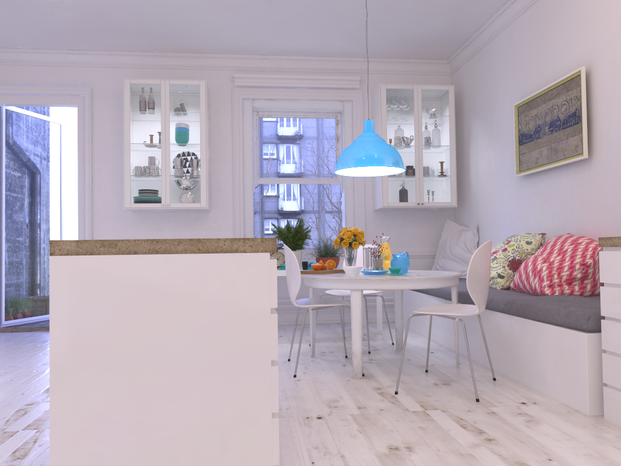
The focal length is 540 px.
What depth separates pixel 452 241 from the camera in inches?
226

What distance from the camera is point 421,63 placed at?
6.10 m

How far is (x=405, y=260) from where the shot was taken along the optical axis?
3834mm

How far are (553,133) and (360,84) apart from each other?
8.42 ft

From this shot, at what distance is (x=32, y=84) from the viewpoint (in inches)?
222

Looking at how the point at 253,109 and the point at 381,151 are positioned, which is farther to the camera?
the point at 253,109

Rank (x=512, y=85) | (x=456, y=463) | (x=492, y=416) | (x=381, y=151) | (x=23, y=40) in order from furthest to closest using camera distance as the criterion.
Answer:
(x=23, y=40)
(x=512, y=85)
(x=381, y=151)
(x=492, y=416)
(x=456, y=463)

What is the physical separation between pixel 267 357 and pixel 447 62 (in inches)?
210

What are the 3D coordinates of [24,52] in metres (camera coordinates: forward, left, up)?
(5.61, 2.98, 1.88)

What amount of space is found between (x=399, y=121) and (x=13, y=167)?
4.27 m

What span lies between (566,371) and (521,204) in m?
2.19

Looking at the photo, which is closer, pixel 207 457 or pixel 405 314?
pixel 207 457

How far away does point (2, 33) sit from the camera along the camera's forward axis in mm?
5190

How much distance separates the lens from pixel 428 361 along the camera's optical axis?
137 inches

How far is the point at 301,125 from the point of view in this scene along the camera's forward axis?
6.11 meters

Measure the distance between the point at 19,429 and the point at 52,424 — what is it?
1159 mm

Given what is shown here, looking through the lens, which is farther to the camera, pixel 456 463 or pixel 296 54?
pixel 296 54

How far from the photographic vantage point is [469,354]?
9.36ft

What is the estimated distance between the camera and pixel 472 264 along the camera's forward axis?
289cm

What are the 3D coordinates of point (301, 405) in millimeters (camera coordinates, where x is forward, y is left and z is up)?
(2792, 49, -893)

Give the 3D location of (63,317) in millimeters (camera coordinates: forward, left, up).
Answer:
(1546, 709, -243)

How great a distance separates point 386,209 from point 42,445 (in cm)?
434

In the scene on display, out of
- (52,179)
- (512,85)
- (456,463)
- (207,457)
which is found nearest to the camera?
(207,457)
